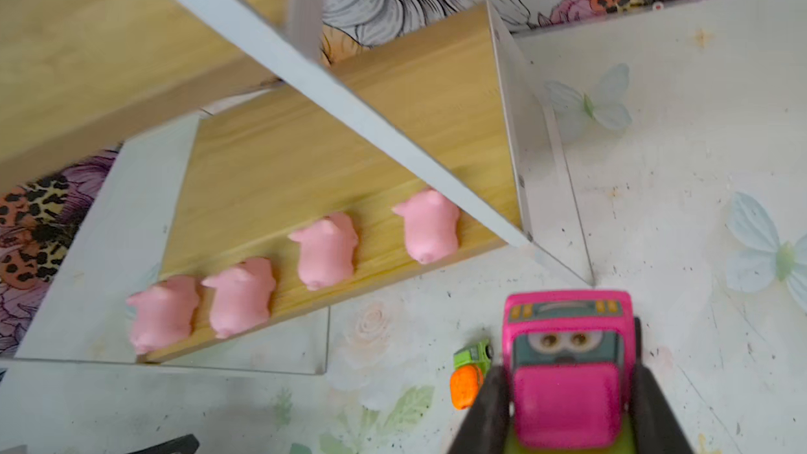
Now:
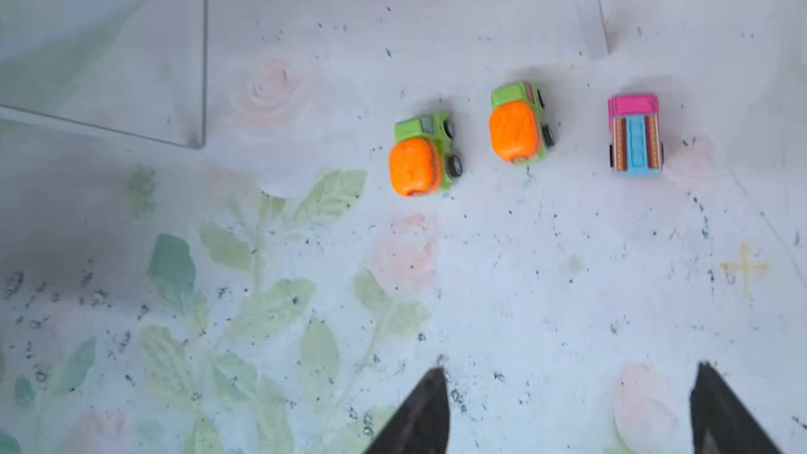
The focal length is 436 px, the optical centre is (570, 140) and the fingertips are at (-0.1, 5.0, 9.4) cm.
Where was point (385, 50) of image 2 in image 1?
[447, 292]
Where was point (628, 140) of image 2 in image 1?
[611, 351]
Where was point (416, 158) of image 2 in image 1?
[467, 381]
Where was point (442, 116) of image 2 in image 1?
[484, 343]
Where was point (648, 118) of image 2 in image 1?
[624, 334]
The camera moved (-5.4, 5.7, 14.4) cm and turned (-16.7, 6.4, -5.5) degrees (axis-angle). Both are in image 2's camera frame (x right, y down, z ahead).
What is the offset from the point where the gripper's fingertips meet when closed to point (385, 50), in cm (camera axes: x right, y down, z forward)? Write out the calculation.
Match in image 1: (447, 292)
Lens distortion: small, but non-square pixels can throw off triangulation
Estimated depth ≈ 29.8 cm
Right of the camera ≈ -12.6 cm
Down from the camera ≈ -5.8 cm
Offset = (right, down, depth) − fingertips = (-12.6, -5.8, 29.8) − (-0.1, 5.0, 9.4) = (-12.5, -10.8, 20.4) cm
Between the fingers? no
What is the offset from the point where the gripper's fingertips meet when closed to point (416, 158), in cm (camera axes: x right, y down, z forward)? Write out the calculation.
Match in image 1: (467, 381)
Lens distortion: small, but non-square pixels can throw off triangulation
Estimated depth ≈ 24.1 cm
Right of the camera = (x − centre x) × depth ÷ focal length = (416 − 570) × 24.1 ÷ 436 = -8.5 cm
Down from the camera = (y − centre y) × depth ÷ focal length = (158 − 140) × 24.1 ÷ 436 = 1.0 cm
Offset = (right, down, depth) − fingertips = (-8.5, 1.0, 24.1) − (-0.1, 5.0, 9.4) = (-8.4, -4.0, 14.7) cm
Between the fingers? no
